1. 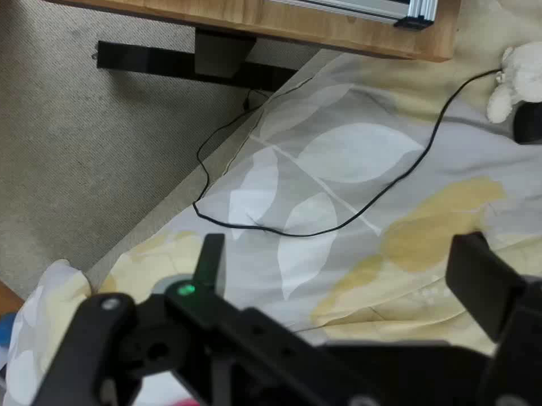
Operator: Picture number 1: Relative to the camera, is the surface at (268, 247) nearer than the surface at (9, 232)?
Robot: yes
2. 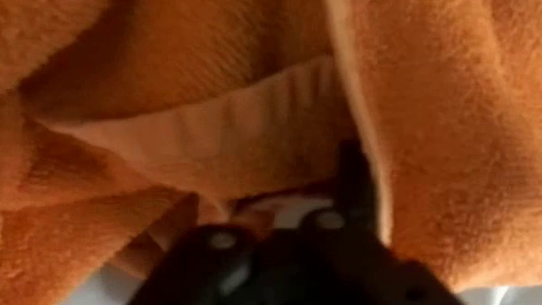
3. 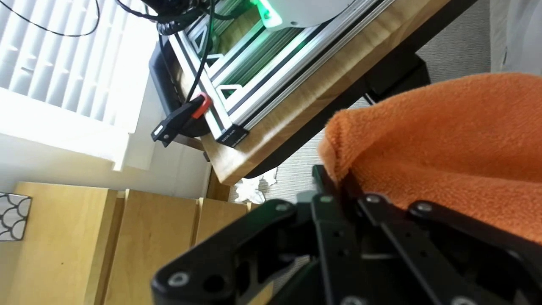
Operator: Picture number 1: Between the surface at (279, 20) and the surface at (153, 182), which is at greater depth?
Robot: surface at (153, 182)
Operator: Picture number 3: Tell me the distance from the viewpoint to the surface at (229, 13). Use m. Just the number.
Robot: 0.452
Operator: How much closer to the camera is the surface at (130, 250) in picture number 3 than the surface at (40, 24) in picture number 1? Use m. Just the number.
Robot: 0.503
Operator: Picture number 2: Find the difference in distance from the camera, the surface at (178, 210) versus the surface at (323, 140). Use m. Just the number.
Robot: 0.033
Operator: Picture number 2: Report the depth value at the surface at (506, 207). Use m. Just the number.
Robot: 0.150
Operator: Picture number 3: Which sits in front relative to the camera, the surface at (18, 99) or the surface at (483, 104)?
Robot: surface at (483, 104)
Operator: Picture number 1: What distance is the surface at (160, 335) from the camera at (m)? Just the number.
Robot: 0.111
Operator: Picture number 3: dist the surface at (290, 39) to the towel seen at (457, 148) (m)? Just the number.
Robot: 0.309
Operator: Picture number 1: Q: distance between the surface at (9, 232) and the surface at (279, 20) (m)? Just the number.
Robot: 1.123
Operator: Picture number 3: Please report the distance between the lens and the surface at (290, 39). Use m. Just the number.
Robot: 0.424
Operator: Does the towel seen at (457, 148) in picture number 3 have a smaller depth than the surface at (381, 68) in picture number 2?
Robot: no
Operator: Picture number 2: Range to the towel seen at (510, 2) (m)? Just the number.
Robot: 0.157
